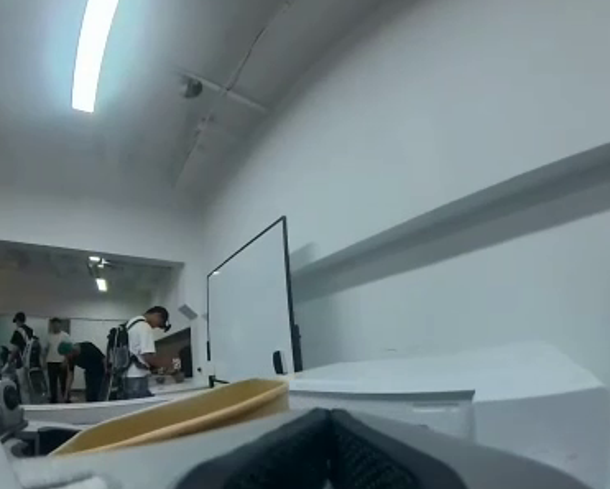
Estimate the extra distance from the camera to point [240, 106] compared with point [301, 109]. Reply in plain English. 0.39 meters.
Depth of point [329, 277] from the viewer? Reply in plain English. Roughly 1.40 meters.
Camera-to-point [367, 359] range? Reply in plain English. It's about 1.09 meters away.
need distance point [410, 330] to point [329, 277]
Reply in plain English. Close to 0.57 meters.
